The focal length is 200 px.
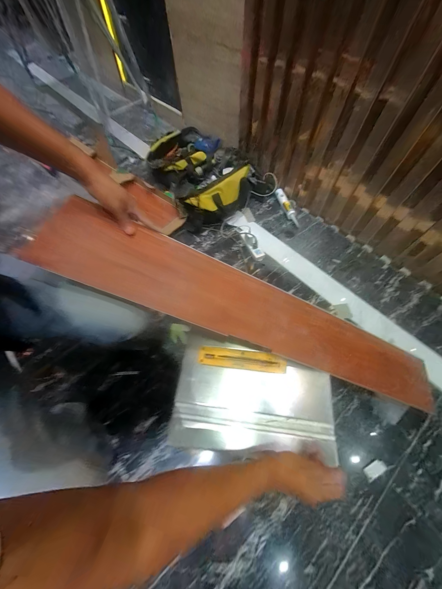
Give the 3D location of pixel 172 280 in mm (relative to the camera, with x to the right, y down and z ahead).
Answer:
(-107, -29, 450)

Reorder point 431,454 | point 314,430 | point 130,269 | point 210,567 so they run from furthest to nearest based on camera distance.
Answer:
point 431,454
point 210,567
point 314,430
point 130,269

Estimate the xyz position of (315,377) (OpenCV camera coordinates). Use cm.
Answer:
(25.0, 22.1, 52.3)

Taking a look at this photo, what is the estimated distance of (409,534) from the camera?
55.4cm

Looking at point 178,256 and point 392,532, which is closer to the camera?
point 178,256

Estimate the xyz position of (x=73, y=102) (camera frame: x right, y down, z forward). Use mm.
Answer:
(-1289, -1672, 1808)

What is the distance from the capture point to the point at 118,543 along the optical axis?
0.218 meters

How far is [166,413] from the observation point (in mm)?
739

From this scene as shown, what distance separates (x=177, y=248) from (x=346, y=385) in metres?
0.777

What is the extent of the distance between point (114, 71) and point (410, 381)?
269.0 centimetres

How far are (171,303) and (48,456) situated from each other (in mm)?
333

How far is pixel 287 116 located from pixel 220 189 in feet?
2.672

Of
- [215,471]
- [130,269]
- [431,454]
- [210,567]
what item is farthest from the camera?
[431,454]

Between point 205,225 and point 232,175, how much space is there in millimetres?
286

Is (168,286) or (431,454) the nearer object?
(168,286)

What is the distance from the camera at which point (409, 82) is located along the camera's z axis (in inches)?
32.02

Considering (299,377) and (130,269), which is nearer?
(130,269)

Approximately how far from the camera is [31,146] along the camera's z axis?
0.365 metres

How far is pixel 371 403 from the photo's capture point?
708 mm

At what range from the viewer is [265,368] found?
21.15 inches

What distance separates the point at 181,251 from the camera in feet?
1.610

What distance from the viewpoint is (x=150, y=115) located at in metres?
1.728
